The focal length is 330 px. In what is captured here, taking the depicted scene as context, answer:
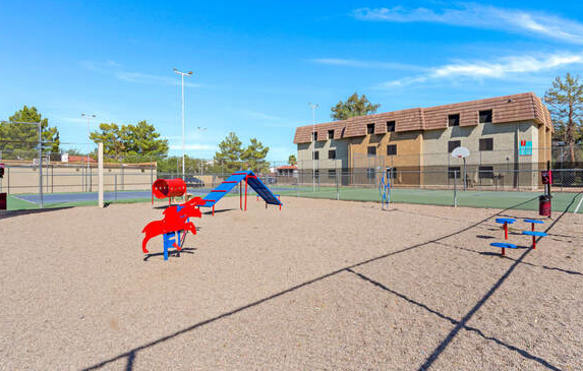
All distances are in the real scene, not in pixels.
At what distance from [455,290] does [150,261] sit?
566 cm

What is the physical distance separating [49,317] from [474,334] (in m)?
5.06

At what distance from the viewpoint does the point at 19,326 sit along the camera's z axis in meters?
3.88

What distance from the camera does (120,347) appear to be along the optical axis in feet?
11.2

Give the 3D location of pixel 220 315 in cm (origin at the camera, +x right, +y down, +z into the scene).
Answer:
(-90, 164, 418)

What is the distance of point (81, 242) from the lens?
28.5 feet

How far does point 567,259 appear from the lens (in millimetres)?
6588

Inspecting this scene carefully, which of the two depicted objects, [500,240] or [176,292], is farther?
[500,240]

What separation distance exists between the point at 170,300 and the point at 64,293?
174 cm

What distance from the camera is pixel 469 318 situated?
4.02 metres

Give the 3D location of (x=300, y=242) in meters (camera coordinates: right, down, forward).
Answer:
(0.23, 1.48, 8.58)

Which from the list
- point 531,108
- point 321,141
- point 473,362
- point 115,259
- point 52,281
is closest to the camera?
point 473,362

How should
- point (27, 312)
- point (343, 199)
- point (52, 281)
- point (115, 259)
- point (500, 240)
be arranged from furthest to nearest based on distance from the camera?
1. point (343, 199)
2. point (500, 240)
3. point (115, 259)
4. point (52, 281)
5. point (27, 312)

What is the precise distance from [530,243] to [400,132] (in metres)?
31.1

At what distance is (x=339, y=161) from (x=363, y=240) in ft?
117

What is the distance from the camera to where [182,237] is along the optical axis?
30.3 ft

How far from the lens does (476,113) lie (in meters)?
32.4

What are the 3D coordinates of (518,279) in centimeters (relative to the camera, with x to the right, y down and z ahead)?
(371, 153, 547)

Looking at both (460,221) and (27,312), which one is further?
(460,221)

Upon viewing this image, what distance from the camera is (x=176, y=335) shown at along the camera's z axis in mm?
3646

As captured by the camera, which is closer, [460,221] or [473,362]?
[473,362]

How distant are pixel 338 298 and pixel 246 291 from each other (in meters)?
1.39

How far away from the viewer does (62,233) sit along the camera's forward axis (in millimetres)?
10017
